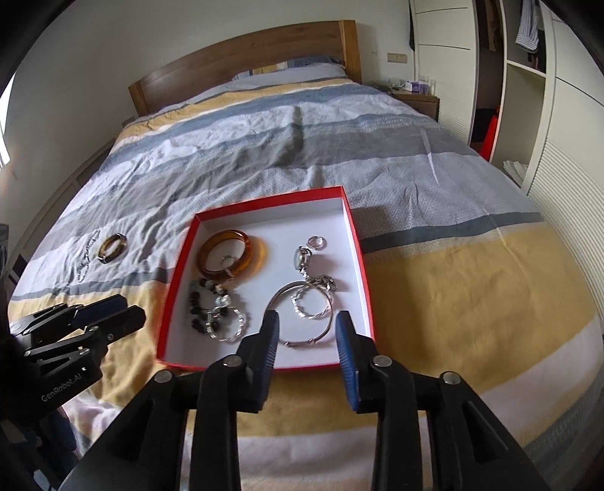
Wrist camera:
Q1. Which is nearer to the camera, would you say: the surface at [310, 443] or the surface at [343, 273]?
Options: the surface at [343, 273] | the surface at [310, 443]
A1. the surface at [310, 443]

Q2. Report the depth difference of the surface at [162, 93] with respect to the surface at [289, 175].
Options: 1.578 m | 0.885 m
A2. 0.885 m

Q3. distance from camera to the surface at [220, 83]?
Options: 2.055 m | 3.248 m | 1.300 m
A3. 1.300 m

